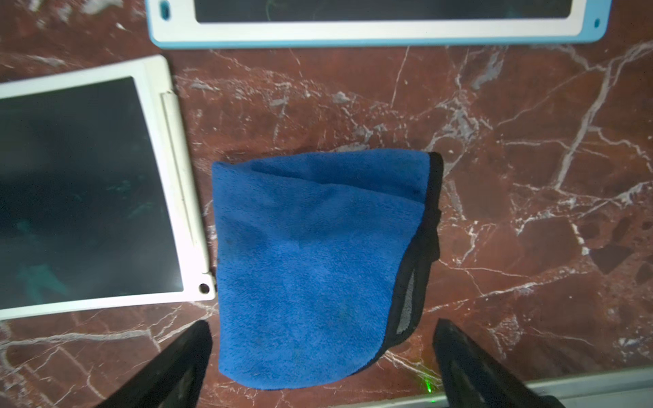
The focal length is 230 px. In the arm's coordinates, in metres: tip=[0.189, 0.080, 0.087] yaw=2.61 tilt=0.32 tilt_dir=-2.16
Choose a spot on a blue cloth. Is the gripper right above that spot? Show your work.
Blue cloth: at (318, 217)
Going straight down, the gripper lands at: (320, 268)
Error right in the image ≈ -0.001 m
Error up in the image ≈ 0.034 m
Image right, in the arm's axes = (cos(yaw), sin(yaw)) = (cos(2.61), sin(2.61)) = (-0.862, 0.507)
Image up, in the arm's axes = (-sin(yaw), cos(yaw)) = (-0.507, -0.862)
Move = error right * image right + error up * image up = -0.001 * (-0.862, 0.507) + 0.034 * (-0.507, -0.862) = (-0.016, -0.030) m
New position = tip + move = (0.189, 0.080) + (-0.016, -0.030) = (0.173, 0.050) m
Distance to move = sqrt((-0.016)^2 + (-0.030)^2) = 0.034 m
Lined up (within 0.02 m)? 0.034 >= 0.02, so no
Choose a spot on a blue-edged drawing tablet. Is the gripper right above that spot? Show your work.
Blue-edged drawing tablet: at (187, 23)
Going straight down, the gripper lands at: (320, 268)
Error right in the image ≈ -0.083 m
Error up in the image ≈ 0.144 m
Image right, in the arm's axes = (cos(yaw), sin(yaw)) = (cos(2.61), sin(2.61)) = (-0.862, 0.507)
Image up, in the arm's axes = (-sin(yaw), cos(yaw)) = (-0.507, -0.862)
Move = error right * image right + error up * image up = -0.083 * (-0.862, 0.507) + 0.144 * (-0.507, -0.862) = (-0.001, -0.166) m
New position = tip + move = (0.189, 0.080) + (-0.001, -0.166) = (0.188, -0.086) m
Distance to move = sqrt((-0.001)^2 + (-0.166)^2) = 0.166 m
Lined up (within 0.02 m)? 0.166 >= 0.02, so no
